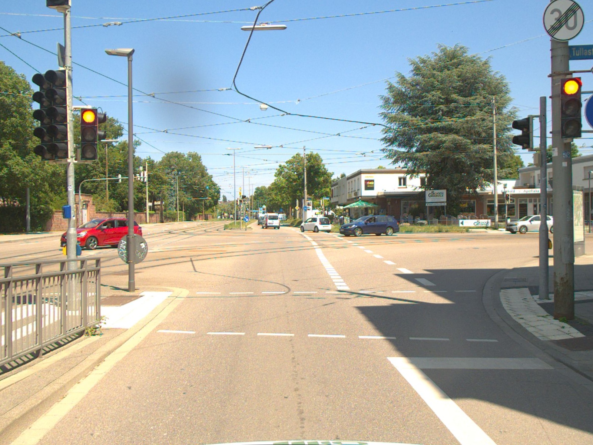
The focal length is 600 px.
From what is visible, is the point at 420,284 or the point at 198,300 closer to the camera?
the point at 198,300

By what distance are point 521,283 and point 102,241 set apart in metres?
21.2

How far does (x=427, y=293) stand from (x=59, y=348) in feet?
24.7

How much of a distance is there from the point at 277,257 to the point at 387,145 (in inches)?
1868

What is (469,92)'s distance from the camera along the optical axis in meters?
62.0

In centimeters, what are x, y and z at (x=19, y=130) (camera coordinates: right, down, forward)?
(-2300, -724, 4926)

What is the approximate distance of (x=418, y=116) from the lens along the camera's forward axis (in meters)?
65.7

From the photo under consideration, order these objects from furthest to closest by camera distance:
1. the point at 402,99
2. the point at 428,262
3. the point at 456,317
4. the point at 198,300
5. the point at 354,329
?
the point at 402,99 → the point at 428,262 → the point at 198,300 → the point at 456,317 → the point at 354,329

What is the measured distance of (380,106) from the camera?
66.5 m

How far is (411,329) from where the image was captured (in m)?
8.39

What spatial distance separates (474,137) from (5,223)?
45.9m

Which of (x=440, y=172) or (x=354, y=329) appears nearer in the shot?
(x=354, y=329)

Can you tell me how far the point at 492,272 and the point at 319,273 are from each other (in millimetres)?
4595

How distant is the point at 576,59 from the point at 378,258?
13180 mm

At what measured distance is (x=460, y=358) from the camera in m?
6.70

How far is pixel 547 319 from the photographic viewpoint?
879 cm

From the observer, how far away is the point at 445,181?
6204 centimetres

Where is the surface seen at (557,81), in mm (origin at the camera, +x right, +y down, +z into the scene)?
(3782, -1947, 8716)

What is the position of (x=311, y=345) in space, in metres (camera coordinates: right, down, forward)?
(0.18, 1.40, 7.20)

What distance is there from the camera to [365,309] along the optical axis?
993 cm

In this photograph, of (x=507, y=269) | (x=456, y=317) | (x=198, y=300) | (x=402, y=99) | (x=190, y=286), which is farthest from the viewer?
(x=402, y=99)

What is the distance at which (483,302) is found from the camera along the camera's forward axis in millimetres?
10672

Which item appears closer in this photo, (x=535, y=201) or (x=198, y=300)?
(x=198, y=300)
